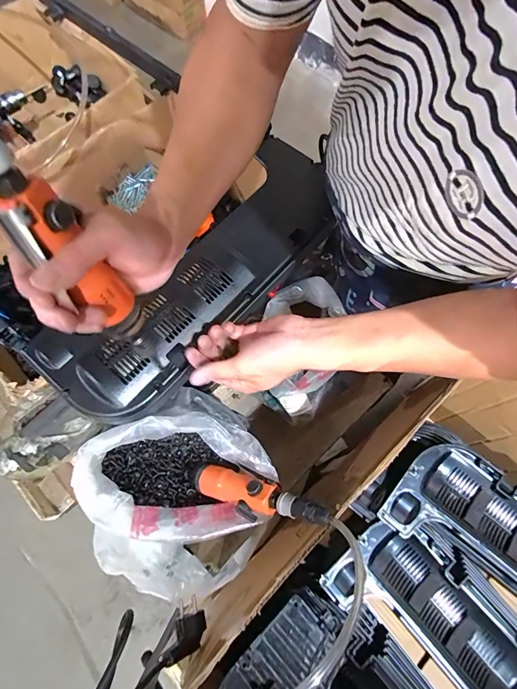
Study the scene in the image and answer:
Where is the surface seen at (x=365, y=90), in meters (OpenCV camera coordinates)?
(0.086, -0.205, 0.301)

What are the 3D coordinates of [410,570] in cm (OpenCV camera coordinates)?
(22.9, 34.1, 56.2)

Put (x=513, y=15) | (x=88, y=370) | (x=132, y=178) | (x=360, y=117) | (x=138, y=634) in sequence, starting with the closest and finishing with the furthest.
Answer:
(x=513, y=15), (x=360, y=117), (x=88, y=370), (x=132, y=178), (x=138, y=634)

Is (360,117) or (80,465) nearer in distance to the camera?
(360,117)

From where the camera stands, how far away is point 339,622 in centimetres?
51.1

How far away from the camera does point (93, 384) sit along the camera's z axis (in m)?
0.445

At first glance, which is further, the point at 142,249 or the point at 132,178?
the point at 132,178

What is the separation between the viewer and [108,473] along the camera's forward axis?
0.543 meters

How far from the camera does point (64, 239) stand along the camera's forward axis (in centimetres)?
24.6

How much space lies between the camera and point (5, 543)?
46.75 inches

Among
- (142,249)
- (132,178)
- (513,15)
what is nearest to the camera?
(513,15)

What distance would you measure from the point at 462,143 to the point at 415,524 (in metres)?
0.527

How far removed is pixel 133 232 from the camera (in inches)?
10.36

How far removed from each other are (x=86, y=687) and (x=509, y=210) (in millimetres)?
1531

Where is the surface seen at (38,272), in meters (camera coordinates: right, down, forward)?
(-0.138, -0.045, 0.234)

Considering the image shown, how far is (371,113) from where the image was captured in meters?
0.307

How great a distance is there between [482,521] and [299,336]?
43.5 cm

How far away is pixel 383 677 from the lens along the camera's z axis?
20.20 inches

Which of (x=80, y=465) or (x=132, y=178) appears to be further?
(x=132, y=178)

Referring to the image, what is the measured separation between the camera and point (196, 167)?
1.065 feet

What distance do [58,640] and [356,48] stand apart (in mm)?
1593

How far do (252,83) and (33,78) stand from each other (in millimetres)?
837

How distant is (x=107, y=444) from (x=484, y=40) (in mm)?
512
